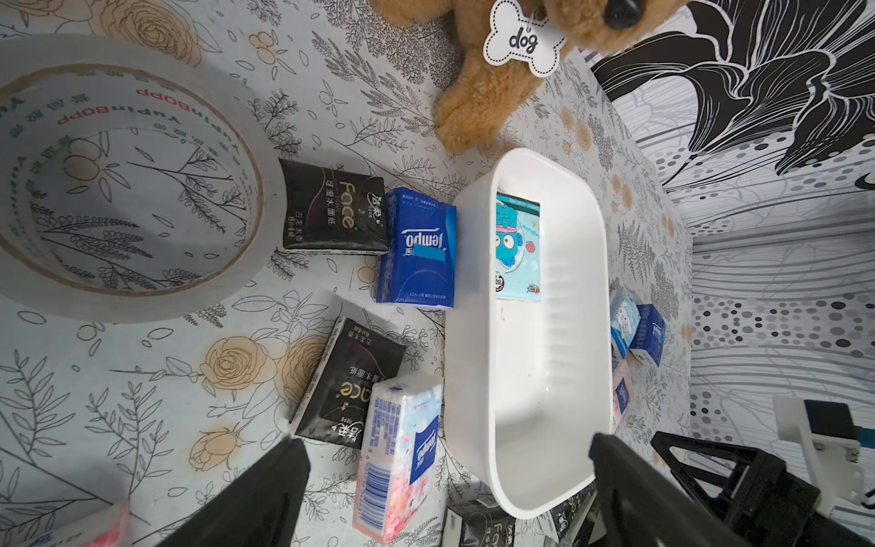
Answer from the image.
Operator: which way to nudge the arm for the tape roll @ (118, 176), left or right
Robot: left
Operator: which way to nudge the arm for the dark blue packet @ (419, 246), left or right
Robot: left
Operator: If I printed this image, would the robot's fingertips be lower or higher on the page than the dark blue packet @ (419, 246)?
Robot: lower
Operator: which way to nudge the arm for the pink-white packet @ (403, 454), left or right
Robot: left
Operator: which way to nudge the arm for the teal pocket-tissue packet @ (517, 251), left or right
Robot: right
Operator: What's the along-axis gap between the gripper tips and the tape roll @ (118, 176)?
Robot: around 8.6 cm
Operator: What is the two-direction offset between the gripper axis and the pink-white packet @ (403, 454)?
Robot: 2.2 cm left, 7.1 cm down
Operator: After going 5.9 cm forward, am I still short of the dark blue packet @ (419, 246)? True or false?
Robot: true
